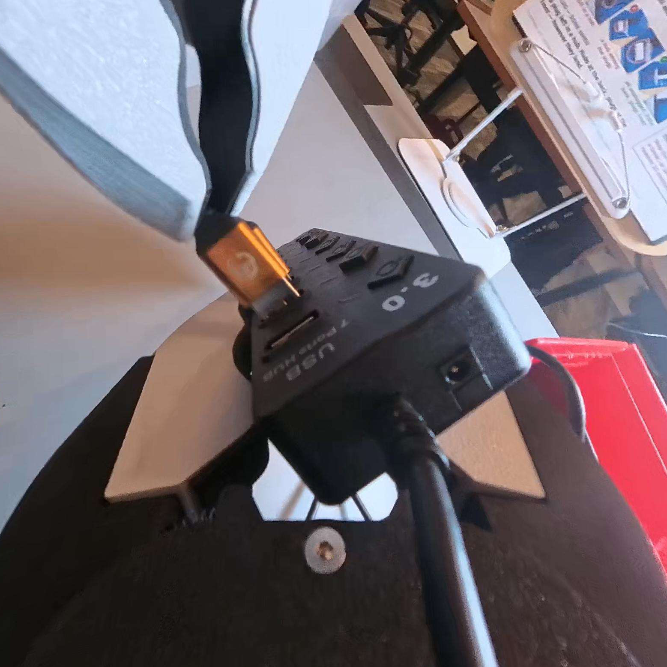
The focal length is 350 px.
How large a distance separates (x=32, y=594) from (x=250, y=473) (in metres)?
0.036

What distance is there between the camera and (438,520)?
0.171 ft

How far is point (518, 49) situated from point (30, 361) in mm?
489

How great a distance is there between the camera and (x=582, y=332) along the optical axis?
2.880 metres

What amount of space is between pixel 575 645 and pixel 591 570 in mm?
14

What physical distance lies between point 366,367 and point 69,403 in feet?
0.544

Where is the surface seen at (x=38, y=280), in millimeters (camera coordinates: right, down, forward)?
(-146, -27, 165)

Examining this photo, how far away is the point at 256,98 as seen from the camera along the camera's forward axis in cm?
6.3

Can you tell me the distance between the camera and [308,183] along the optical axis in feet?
1.029

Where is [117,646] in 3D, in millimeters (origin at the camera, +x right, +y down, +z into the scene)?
(-26, 37, 44)

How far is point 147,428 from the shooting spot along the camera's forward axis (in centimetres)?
7.3

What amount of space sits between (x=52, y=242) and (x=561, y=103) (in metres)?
0.454

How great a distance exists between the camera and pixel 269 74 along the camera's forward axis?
0.062 metres

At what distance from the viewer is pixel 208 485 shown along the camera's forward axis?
2.62 inches

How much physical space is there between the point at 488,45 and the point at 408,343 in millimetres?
1701

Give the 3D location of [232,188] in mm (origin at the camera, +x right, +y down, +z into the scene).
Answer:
(-23, -34, 77)

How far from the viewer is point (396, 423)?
0.186 ft

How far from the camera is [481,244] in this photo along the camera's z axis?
0.498 metres
